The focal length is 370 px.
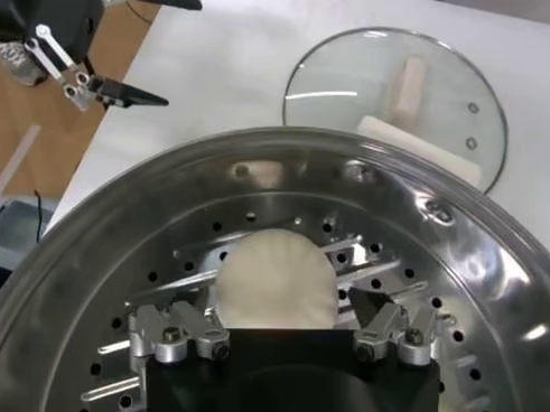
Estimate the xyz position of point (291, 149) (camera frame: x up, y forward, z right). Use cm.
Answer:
(3.4, 22.4, 1.0)

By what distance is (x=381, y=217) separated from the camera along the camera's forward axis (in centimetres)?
25.5

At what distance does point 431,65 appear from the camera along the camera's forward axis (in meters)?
0.52

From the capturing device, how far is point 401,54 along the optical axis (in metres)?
0.53

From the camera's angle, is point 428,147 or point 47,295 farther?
point 428,147

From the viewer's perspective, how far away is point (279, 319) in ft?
0.72

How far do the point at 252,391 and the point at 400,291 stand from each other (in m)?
0.14

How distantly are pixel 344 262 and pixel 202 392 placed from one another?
0.469 ft

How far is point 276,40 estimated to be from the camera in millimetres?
527

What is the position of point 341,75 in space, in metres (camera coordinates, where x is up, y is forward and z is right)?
(0.176, 0.507, 0.089)

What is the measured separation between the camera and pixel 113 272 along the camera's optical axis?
0.753ft

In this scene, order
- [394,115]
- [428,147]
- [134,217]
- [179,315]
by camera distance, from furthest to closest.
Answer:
[394,115]
[428,147]
[134,217]
[179,315]

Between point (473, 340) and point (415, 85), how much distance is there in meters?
0.30

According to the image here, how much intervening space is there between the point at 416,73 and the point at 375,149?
0.872 feet

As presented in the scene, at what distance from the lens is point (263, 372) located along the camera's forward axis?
13.7 centimetres

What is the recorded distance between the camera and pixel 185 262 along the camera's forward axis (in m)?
0.25

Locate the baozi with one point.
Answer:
[272, 274]

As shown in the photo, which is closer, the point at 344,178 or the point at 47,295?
the point at 47,295
